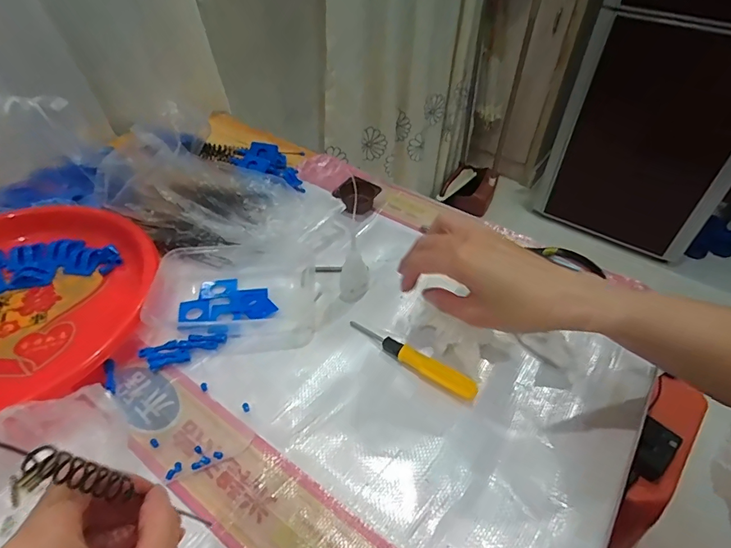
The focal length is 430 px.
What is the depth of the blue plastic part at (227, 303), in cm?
47.8
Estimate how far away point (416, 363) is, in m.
0.418
